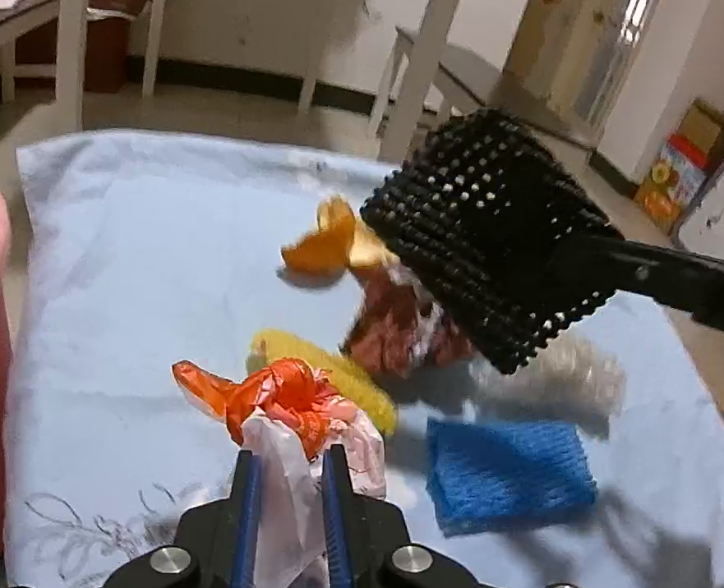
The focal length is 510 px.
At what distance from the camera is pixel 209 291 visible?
275 mm

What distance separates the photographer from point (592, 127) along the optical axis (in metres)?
2.99

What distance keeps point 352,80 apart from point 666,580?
206.9 centimetres

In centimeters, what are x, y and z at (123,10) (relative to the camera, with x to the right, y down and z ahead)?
(-80.3, -104.2, 145.9)

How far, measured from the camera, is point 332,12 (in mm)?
1781

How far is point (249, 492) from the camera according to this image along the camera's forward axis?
0.10 m

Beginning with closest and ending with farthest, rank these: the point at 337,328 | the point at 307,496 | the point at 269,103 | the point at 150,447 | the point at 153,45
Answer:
1. the point at 307,496
2. the point at 150,447
3. the point at 337,328
4. the point at 153,45
5. the point at 269,103

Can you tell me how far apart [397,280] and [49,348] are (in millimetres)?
169

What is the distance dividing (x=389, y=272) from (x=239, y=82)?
1.90m

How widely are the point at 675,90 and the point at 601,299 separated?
282.5cm

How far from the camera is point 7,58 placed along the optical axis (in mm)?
1353

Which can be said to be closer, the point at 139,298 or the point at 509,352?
the point at 509,352

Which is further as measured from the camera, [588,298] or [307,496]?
[588,298]

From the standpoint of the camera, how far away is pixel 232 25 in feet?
5.67

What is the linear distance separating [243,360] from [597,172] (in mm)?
3148

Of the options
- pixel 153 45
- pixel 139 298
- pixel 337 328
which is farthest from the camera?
pixel 153 45

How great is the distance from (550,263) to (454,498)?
0.352ft

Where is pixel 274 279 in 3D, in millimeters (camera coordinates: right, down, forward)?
(-53, -9, 301)

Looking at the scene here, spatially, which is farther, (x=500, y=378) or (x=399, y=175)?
(x=500, y=378)

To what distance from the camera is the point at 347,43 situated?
187.7 centimetres

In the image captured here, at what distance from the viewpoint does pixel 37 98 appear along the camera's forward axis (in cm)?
147.3

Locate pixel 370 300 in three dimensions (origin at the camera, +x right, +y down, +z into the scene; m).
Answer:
(0.004, 0.003, 0.248)

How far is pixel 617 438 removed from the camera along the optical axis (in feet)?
0.93
